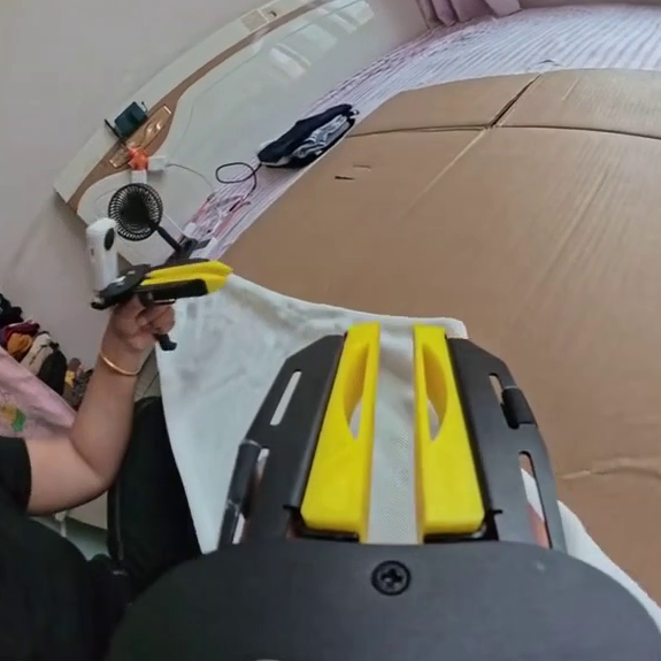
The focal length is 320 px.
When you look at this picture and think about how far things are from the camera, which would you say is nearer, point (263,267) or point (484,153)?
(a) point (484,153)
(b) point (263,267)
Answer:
a
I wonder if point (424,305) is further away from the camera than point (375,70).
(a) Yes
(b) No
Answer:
b
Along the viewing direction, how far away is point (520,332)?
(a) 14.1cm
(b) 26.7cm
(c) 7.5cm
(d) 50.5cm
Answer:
b
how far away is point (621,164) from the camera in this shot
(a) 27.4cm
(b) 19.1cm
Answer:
a
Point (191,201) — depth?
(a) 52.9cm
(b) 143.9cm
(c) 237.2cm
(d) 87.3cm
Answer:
b
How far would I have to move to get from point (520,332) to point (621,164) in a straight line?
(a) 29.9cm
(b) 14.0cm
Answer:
a
